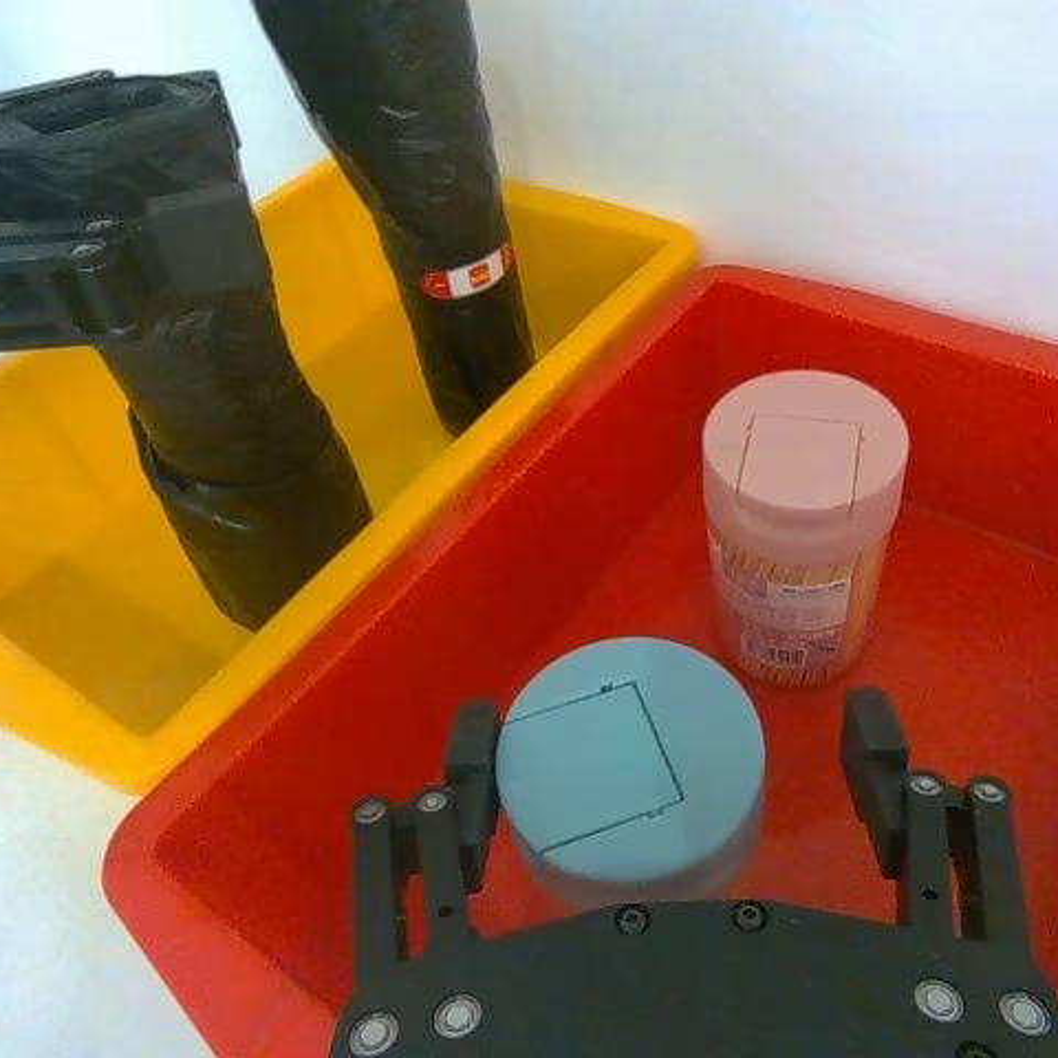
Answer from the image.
**Question:** Need to know the nearer one: the blue-lidded jar at (631, 761) or the pale-lidded jar at (805, 532).
**Answer:** The blue-lidded jar.

**Question:** Width of the pale-lidded jar at (805, 532) please.
**Answer:** 1.8 inches.

**Question:** From end to end, how long is the pale-lidded jar at (805, 532)?
**Answer:** 3.5 inches.

